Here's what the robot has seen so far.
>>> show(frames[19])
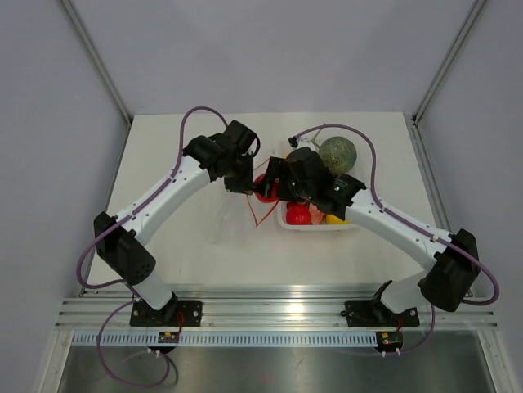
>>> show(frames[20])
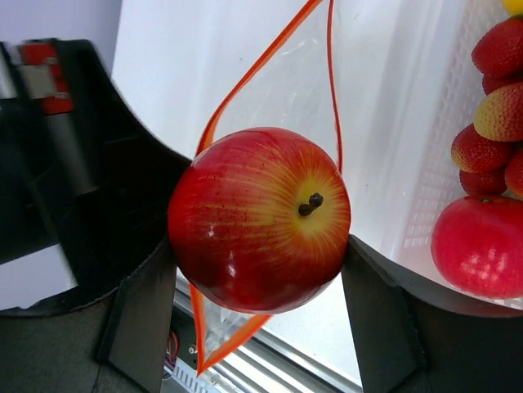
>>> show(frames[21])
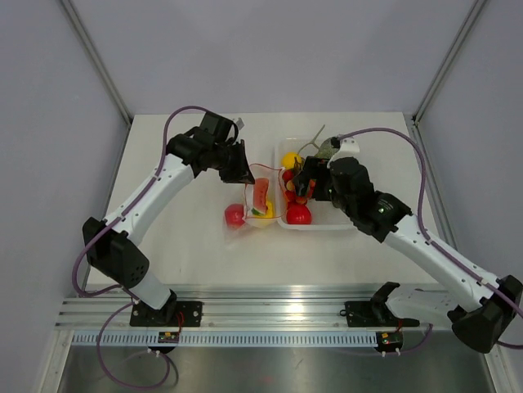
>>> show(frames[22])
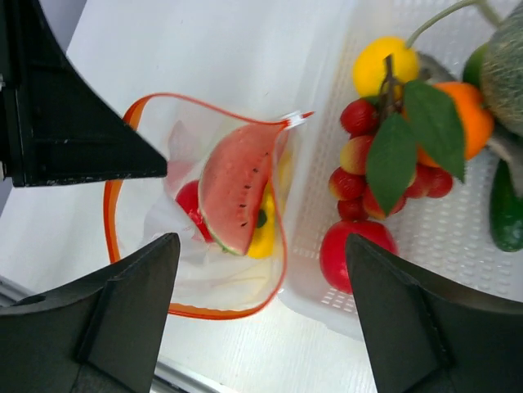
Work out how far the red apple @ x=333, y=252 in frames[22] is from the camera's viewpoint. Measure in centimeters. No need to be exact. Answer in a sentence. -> The distance from the camera to the red apple @ x=333, y=252 in frames[22] comes out to 31 centimetres.
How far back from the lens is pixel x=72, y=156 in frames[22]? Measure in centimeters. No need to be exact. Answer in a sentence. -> Along the camera's viewing axis, pixel x=72, y=156 in frames[22] is 18 centimetres out.
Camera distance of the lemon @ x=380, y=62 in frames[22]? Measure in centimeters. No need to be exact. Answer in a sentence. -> From the lens, the lemon @ x=380, y=62 in frames[22] is about 31 centimetres away.
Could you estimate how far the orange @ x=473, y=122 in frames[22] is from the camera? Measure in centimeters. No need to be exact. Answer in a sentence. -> The distance from the camera to the orange @ x=473, y=122 in frames[22] comes out to 26 centimetres.
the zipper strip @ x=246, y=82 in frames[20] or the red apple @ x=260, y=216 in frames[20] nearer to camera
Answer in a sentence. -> Depth-wise, of the zipper strip @ x=246, y=82 in frames[20] and the red apple @ x=260, y=216 in frames[20], the nearer is the red apple.
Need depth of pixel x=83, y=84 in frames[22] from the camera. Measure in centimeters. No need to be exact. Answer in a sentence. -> Along the camera's viewing axis, pixel x=83, y=84 in frames[22] is 17 centimetres out.
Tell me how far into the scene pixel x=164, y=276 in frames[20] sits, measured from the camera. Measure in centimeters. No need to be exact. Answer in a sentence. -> From the lens, pixel x=164, y=276 in frames[20] is about 11 centimetres away.
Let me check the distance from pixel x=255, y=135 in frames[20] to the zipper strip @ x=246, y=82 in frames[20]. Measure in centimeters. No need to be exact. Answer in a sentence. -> Going straight from pixel x=255, y=135 in frames[20] to the zipper strip @ x=246, y=82 in frames[20] covers 33 centimetres.
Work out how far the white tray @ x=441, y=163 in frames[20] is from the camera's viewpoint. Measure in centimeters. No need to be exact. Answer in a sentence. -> From where the picture was taken, the white tray @ x=441, y=163 in frames[20] is about 25 centimetres away.
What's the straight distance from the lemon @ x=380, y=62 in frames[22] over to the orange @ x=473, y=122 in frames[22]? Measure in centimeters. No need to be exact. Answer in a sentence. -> A straight line from the lemon @ x=380, y=62 in frames[22] to the orange @ x=473, y=122 in frames[22] would be 10 centimetres long.
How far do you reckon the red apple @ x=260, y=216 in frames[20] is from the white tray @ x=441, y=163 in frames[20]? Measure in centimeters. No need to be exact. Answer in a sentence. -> The straight-line distance between the red apple @ x=260, y=216 in frames[20] and the white tray @ x=441, y=163 in frames[20] is 21 centimetres.
